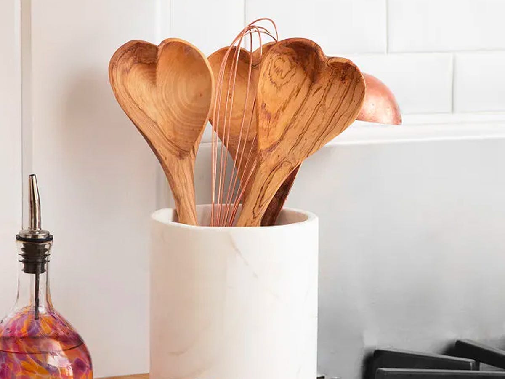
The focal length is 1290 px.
From this photo, how wide is the wooden spoon handle at (183, 189) (mm)? No need to be exact. Probably around 17 mm.
Looking at the picture, what's the actual width of the wooden heart-shaped spoon at (297, 114) (mm)? No need to be exact. I'd say 68 mm.
The bottle neck at (33, 283) — real length (mm)? No need to be exact. close to 51 mm
